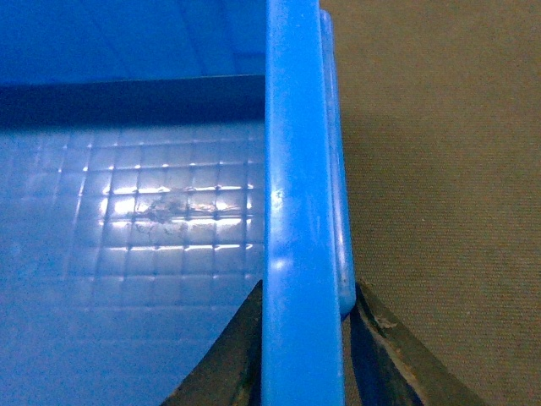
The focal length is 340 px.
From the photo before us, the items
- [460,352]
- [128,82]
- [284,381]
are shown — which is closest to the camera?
[284,381]

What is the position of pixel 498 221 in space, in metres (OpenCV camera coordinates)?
(0.156, 0.008, 0.238)

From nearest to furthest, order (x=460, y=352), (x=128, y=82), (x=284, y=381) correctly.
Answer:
(x=284, y=381) → (x=460, y=352) → (x=128, y=82)

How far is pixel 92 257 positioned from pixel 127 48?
0.15 m

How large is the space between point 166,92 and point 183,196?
94 millimetres

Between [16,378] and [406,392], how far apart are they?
247 millimetres

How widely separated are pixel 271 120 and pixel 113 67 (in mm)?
241

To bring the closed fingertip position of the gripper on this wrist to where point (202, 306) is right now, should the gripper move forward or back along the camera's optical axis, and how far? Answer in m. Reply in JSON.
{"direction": "forward", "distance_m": 0.118}

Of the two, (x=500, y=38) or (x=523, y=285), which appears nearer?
(x=523, y=285)

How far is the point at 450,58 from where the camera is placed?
0.30 m

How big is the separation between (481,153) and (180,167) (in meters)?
0.23

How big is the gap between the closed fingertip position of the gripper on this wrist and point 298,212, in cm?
3.6

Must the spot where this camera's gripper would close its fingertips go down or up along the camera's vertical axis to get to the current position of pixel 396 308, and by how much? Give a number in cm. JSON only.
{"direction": "down", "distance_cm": 4.1}

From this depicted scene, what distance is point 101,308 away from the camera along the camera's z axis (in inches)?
8.81

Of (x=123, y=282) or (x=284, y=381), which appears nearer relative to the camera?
(x=284, y=381)

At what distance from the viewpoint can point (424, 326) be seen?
0.21 m

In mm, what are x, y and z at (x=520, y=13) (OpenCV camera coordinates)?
(228, -184, 317)

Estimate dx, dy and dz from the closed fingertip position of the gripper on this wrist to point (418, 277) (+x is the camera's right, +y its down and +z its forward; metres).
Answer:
(0.085, 0.022, 0.124)

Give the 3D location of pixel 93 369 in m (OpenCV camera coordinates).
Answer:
(-0.115, 0.100, 0.211)

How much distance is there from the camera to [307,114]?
8.0 centimetres

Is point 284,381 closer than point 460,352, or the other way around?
point 284,381

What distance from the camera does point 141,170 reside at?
0.26 metres

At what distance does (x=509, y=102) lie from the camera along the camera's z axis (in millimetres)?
276

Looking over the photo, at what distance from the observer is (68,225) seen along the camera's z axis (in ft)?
0.82

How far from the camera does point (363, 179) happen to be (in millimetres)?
255

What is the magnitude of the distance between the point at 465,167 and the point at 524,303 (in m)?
0.10

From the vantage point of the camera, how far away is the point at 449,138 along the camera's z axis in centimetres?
26.6
